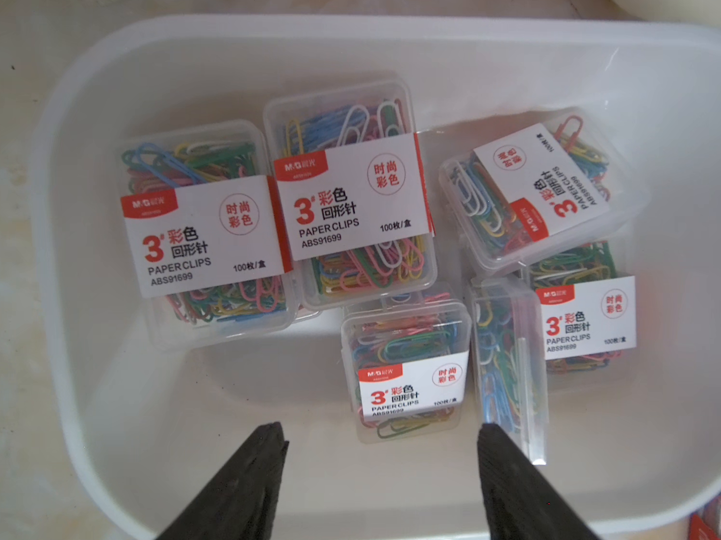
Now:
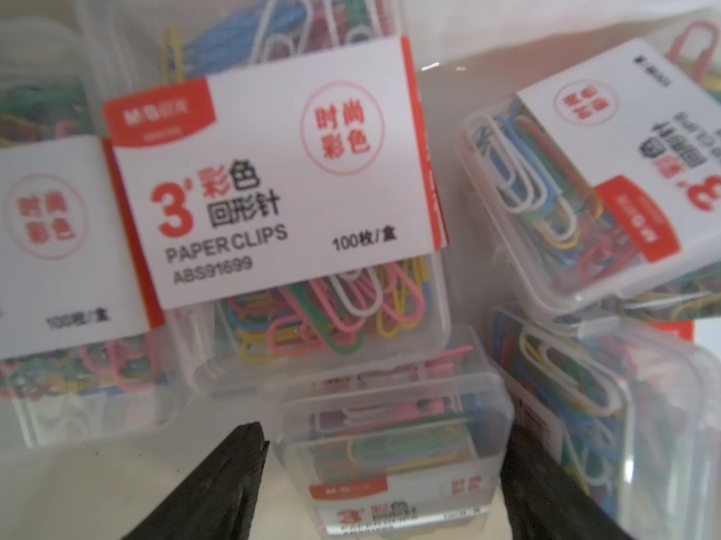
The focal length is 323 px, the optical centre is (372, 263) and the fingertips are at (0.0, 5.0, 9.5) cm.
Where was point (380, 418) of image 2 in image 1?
[398, 330]
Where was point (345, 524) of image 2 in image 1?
[375, 405]
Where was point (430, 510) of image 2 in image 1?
[426, 395]
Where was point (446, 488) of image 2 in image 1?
[436, 376]
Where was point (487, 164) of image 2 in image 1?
[456, 189]
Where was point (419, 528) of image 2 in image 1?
[418, 415]
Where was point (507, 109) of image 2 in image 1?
[468, 158]
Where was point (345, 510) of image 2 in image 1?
[376, 391]
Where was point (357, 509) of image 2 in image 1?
[384, 391]
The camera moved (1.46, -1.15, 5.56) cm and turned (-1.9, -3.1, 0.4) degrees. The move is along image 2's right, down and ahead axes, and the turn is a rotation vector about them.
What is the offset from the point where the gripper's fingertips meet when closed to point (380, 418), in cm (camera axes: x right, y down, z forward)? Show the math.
Match in image 1: (398, 330)
Lens distortion: small
Without the rotation = (398, 330) rotated by (1.9, 3.1, -0.4) degrees = (416, 319)
Parallax in y = 319 - 418 = -99 px
Pixels from centre = 319 - 263 = 56 px
Depth = (focal length * move down - pixels from centre * move ahead) / parallax = (323 * (-1.15) - 56 * 5.56) / (-99) = (-371.45 - 311.36) / (-99) = -682.81 / (-99) = 6.9 cm
Right of the camera ~ 0.2 cm
Down from the camera ~ 3.1 cm
Offset = (right, down, depth) - fingertips = (0.2, 3.1, 6.9) - (0.0, 5.0, 9.5) = (0.2, -1.9, -2.6) cm
Between the fingers? no
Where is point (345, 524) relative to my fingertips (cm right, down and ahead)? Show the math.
Match in image 1: (375, 405)
Lens distortion: small
Without the rotation = (375, 405) rotated by (1.9, 3.1, -0.4) degrees = (393, 393)
Parallax in y = 393 - 524 = -131 px
Pixels from centre = 393 - 263 = 130 px
Depth = (focal length * move down - pixels from centre * move ahead) / parallax = (323 * (-1.15) - 130 * 5.56) / (-131) = (-371.45 - 722.8) / (-131) = -1094.25 / (-131) = 8.4 cm
Right of the camera ~ -0.7 cm
Down from the camera ~ 6.4 cm
Offset = (right, down, depth) - fingertips = (-0.7, 6.4, 8.4) - (0.0, 5.0, 9.5) = (-0.7, 1.4, -1.1) cm
Between the fingers? yes
